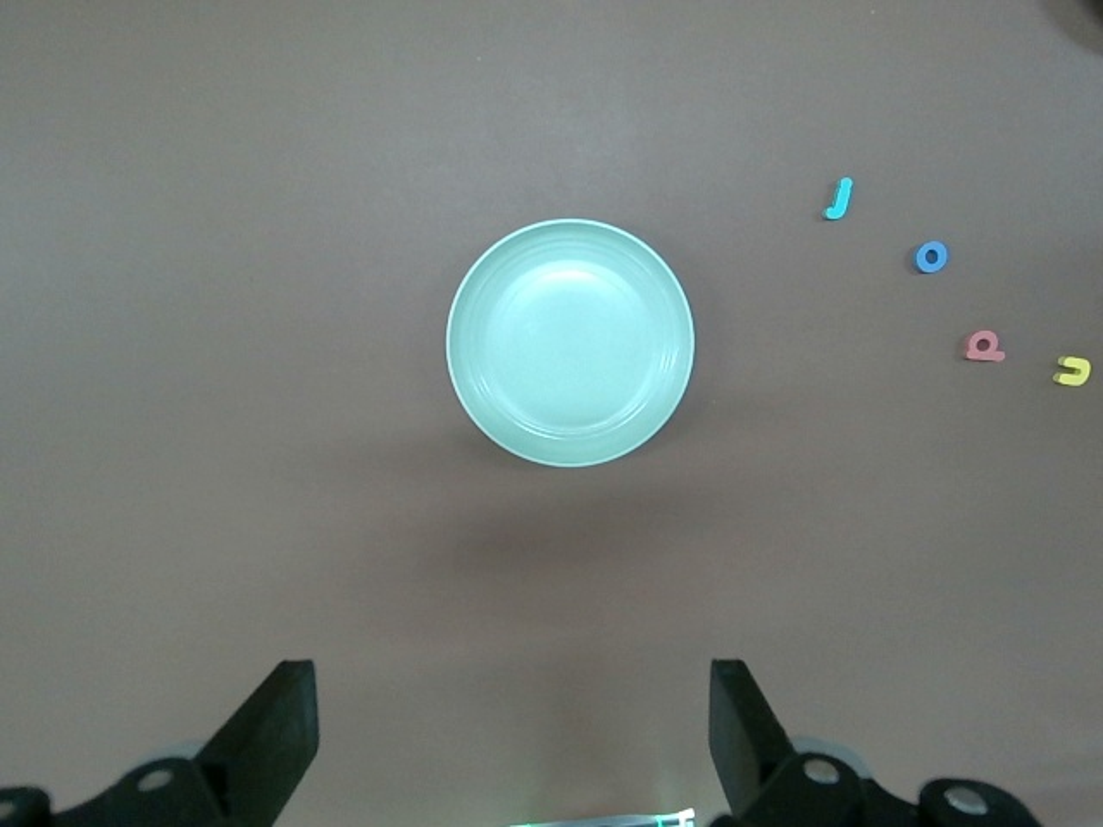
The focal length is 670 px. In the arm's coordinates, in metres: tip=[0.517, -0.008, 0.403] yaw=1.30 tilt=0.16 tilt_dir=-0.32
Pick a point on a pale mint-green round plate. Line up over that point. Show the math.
Pale mint-green round plate: at (569, 319)
Going straight down, the gripper lands at: (547, 377)
Offset right in the picture ~ 0.019 m
Offset up in the picture ~ 0.047 m
Picture right, in the arm's axes = (cos(yaw), sin(yaw)) = (cos(1.30), sin(1.30)) = (0.267, 0.964)
Picture up, in the arm's axes = (-sin(yaw), cos(yaw)) = (-0.964, 0.267)
Move = offset right * picture right + offset up * picture up = 0.019 * (0.267, 0.964) + 0.047 * (-0.964, 0.267) = (-0.040, 0.031) m
Goal = tip + move = (0.517, -0.008) + (-0.040, 0.031) = (0.477, 0.023) m
Distance to move = sqrt((-0.040)**2 + 0.031**2) = 0.051 m
Lined up before the move (within 0.02 m)? 0.051 >= 0.02, so no
